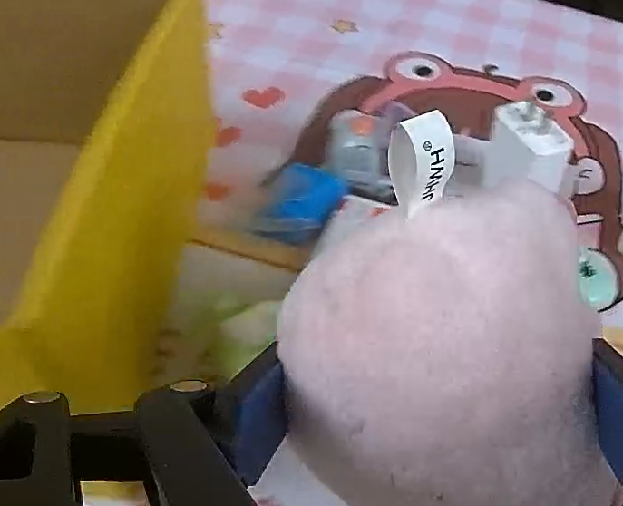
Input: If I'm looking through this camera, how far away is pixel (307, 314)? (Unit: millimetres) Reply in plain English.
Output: The depth is 130 millimeters.
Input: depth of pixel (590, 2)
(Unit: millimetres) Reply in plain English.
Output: Somewhere near 555 millimeters.
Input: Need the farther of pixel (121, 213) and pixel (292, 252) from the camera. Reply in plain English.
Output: Pixel (292, 252), by depth.
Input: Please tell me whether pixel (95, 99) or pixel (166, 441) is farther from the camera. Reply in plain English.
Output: Probably pixel (95, 99).
